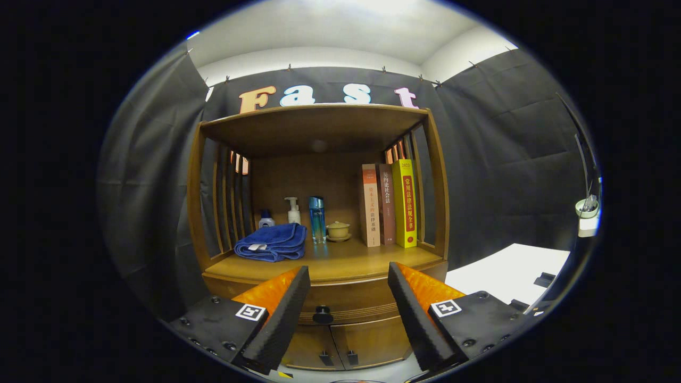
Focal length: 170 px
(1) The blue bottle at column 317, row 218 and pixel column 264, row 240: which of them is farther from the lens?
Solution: blue bottle at column 317, row 218
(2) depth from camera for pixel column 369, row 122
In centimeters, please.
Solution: 44.2
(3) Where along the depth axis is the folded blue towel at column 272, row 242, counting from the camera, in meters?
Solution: 0.435
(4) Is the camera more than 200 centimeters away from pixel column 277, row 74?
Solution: no
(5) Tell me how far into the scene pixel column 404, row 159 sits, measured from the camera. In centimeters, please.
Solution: 49.4
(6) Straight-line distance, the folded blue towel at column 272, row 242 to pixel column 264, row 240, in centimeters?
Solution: 2.9
